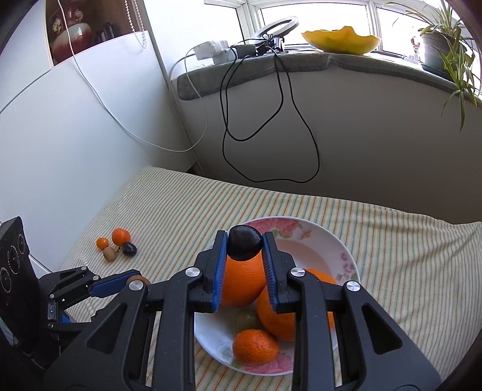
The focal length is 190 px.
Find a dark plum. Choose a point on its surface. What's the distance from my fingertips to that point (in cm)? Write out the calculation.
Where the fingertips would meet: pixel (243, 240), depth ≈ 12.9 cm
Dark plum: pixel (245, 243), depth ≈ 11.2 cm
Ahead = object depth − fingertip depth = 11.2 − 12.9 = -1.7 cm
Right of the fingertips ≈ 0.1 cm
Down from the fingertips ≈ -0.3 cm
Total distance = √(ahead² + right² + down²) = √((-1.7)² + 0.1² + (-0.3)²) = 1.7 cm
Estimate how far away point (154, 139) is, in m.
0.495
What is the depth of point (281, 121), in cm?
40.1
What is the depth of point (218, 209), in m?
0.291
